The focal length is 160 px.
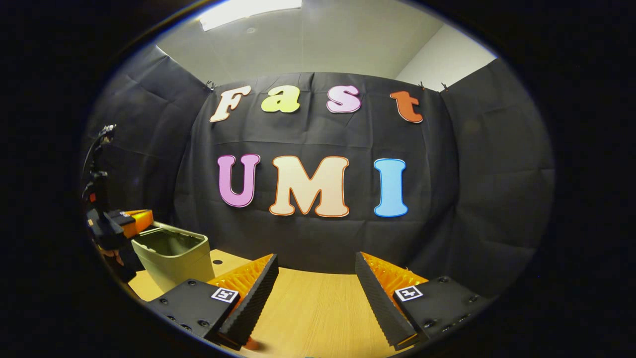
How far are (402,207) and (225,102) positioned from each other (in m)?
1.297

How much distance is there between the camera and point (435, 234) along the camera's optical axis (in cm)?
66.2

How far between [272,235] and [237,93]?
42.12 inches

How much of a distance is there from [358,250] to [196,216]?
96.9 cm

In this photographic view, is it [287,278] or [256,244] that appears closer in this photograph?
[287,278]

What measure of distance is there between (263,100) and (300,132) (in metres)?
0.382

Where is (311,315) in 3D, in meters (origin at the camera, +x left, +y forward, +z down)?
(0.014, 0.385, 0.443)

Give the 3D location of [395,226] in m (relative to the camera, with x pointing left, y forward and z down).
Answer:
(-0.365, 0.669, 0.166)

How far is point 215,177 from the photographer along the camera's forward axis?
0.805 metres

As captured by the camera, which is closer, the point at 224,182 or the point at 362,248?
the point at 362,248

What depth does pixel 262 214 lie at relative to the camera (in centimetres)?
75.7

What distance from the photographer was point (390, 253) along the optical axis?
2.190ft

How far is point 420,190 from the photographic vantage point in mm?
666

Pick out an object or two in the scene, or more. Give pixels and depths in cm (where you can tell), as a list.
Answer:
- bin (174, 255)
- small square black-and-white marker tag (224, 294)
- wooden table (318, 308): 43.2 cm

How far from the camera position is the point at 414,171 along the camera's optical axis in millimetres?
678

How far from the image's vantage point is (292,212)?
735 millimetres

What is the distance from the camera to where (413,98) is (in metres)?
0.716
